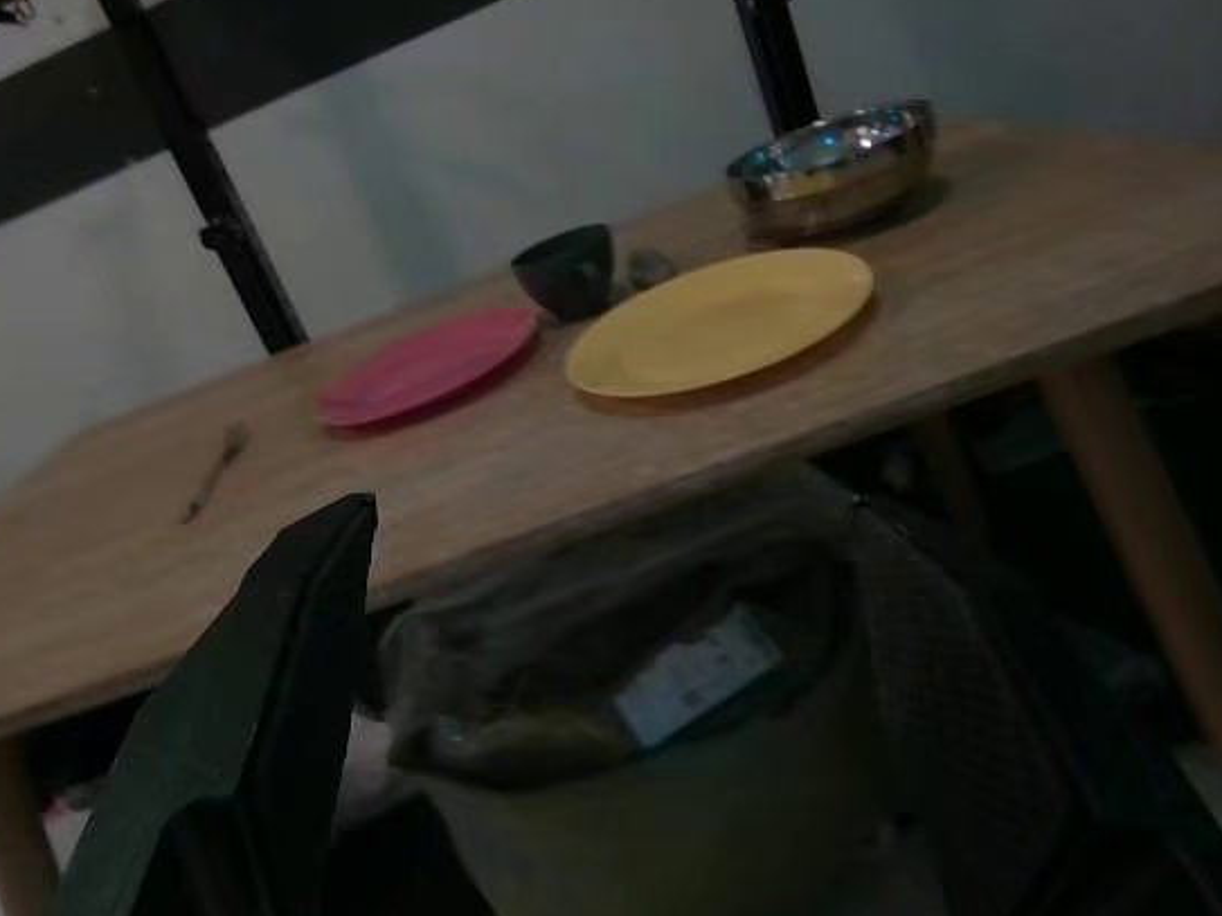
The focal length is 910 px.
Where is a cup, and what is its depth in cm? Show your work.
Location: (563, 271)
Opposite edges: (525, 291), (612, 262)
Apparent span = √((612 − 525)² + (291 − 262)²) = 92 px
Physical span ≈ 7.3 cm
Distance = focal length × physical span / apparent span = 910 × 7.3 / 92 = 72.2 cm
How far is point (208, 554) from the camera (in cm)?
62.4
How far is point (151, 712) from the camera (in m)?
0.08
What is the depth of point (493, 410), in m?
0.64
